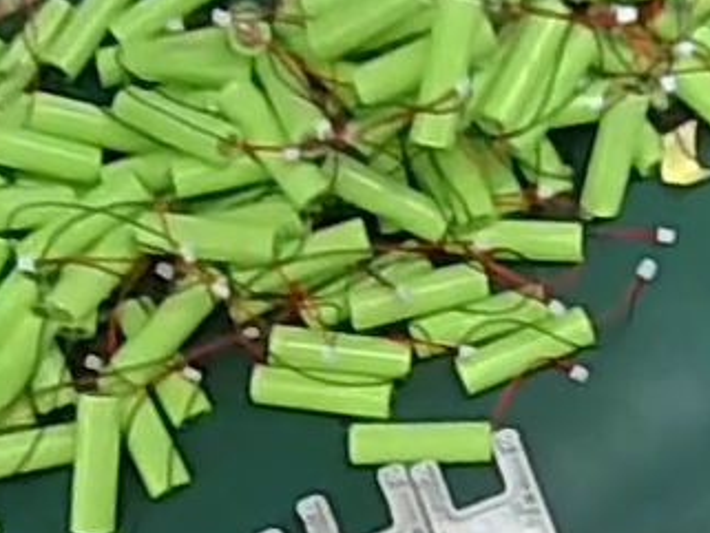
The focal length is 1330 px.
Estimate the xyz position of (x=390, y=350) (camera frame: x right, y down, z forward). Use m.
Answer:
(0.013, 0.029, 0.467)

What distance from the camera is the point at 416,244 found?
0.477m

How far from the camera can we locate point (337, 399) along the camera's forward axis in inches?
18.31

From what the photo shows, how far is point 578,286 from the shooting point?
18.75 inches

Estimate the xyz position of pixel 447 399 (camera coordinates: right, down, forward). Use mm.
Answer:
(33, 47, 468)

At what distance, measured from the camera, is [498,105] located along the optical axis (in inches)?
17.60

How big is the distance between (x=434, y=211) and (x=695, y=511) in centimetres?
14.0

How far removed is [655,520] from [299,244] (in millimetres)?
157

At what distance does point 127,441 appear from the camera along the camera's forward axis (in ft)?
1.545

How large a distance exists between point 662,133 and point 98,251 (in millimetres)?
203

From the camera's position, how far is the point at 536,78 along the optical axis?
45.2cm

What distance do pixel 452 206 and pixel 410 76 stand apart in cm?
5.6

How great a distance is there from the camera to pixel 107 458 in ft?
1.543

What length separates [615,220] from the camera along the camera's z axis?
0.481 meters

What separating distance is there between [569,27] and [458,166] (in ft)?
0.200

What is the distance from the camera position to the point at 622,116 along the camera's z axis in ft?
1.510

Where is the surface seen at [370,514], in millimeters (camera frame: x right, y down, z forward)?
(5, 86, 461)

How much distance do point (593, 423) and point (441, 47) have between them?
0.142 m
